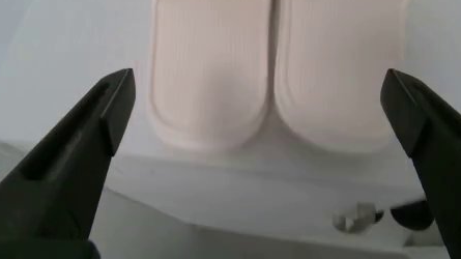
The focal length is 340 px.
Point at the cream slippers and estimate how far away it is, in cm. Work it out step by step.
Position in the image: (265, 25)
Edge pixels: (153, 31), (402, 31)
Span in pixels = 402 - 153 = 249 px
Actual span ≈ 17.5 cm
Distance from the camera = focal length · actual span / span in pixels = 340 · 17.5 / 249 = 23.9 cm
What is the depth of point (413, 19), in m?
0.265
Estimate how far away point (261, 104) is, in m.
0.214
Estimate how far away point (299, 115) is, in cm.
20.2
